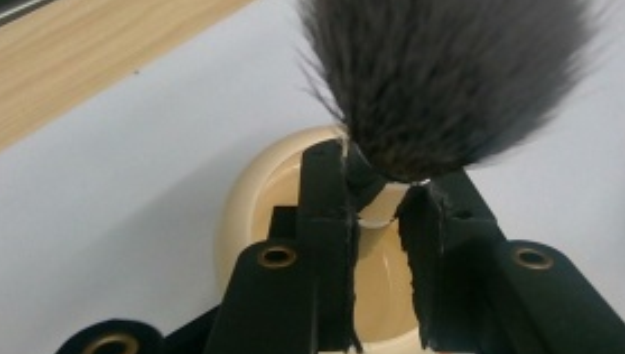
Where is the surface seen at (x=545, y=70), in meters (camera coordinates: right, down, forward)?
(0.031, -0.014, 0.063)

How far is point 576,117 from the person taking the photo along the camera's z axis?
34.5 cm

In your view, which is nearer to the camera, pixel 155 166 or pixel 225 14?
pixel 155 166

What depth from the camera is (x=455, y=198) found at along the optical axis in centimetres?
8.9

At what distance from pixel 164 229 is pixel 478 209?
0.705ft

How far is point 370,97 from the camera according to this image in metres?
0.066

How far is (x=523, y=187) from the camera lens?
1.032ft

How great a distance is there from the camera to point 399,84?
64 mm

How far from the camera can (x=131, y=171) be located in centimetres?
28.1

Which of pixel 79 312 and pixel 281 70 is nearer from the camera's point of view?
pixel 79 312

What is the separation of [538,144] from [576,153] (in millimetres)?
29

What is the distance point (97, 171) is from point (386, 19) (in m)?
0.253

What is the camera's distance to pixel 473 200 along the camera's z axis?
3.50 inches

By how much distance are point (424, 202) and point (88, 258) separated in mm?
219

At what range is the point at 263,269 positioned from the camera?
0.235ft

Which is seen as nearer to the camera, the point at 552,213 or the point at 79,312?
the point at 79,312

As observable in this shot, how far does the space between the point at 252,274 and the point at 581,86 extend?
14.42 inches

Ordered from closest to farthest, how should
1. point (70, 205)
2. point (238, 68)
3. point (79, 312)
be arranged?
point (79, 312), point (70, 205), point (238, 68)

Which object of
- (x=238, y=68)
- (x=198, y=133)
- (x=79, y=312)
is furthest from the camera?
(x=238, y=68)

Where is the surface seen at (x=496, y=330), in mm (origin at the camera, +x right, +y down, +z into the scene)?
(26, 22, 70)

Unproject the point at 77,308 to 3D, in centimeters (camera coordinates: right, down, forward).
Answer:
(-11.6, 6.4, 24.8)

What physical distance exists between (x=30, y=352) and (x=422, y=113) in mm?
245

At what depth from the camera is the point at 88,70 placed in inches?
12.91
